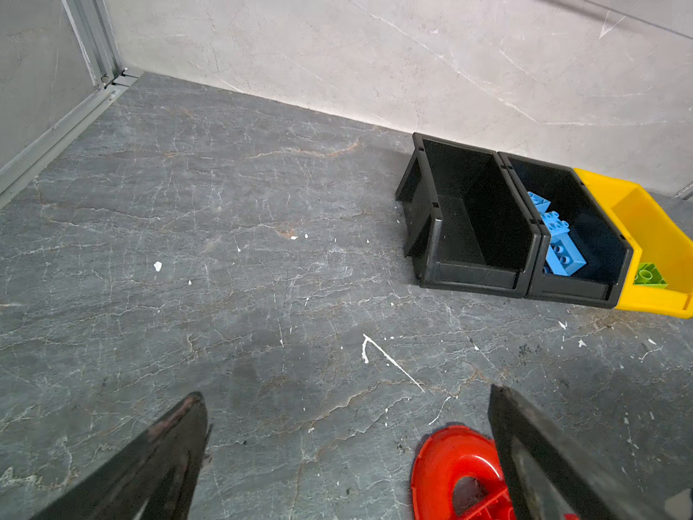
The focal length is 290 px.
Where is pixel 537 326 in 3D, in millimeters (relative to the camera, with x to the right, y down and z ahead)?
(218, 69, 329)

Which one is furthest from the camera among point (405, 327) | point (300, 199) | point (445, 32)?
point (445, 32)

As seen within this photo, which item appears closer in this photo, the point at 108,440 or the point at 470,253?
the point at 108,440

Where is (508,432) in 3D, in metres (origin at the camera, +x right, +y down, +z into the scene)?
(0.049, 0.048, 0.088)

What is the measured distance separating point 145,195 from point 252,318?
18.4 cm

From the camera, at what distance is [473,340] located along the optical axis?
300mm

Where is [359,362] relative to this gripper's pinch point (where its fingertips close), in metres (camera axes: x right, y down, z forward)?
(0.011, 0.038, 0.168)

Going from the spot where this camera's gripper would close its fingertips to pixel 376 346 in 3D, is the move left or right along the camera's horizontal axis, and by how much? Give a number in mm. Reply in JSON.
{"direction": "right", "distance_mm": 27}

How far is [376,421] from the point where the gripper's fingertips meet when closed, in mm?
164

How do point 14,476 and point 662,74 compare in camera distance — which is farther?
point 662,74

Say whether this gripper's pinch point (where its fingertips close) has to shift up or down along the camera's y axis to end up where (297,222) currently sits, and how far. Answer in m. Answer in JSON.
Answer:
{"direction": "up", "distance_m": 0.088}

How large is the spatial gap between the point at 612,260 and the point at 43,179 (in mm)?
625

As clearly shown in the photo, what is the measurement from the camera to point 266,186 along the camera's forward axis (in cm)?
36.4

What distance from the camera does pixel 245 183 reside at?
36.0cm

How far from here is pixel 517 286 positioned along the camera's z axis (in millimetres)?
305

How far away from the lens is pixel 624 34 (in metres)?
0.43

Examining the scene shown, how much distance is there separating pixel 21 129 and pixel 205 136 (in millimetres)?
220

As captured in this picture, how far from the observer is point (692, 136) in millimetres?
549

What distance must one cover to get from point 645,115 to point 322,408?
739mm

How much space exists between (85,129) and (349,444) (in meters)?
0.44

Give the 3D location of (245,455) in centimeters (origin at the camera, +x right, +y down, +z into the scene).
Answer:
(-7.0, 12.7, 21.1)

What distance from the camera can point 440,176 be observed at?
0.40 metres

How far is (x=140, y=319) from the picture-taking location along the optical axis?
0.25 metres

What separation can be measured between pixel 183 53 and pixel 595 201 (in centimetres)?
63.7

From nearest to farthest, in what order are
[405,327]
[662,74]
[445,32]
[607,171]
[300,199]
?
1. [405,327]
2. [300,199]
3. [445,32]
4. [662,74]
5. [607,171]

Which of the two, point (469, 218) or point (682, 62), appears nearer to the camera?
point (469, 218)

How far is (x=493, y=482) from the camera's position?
0.738 ft
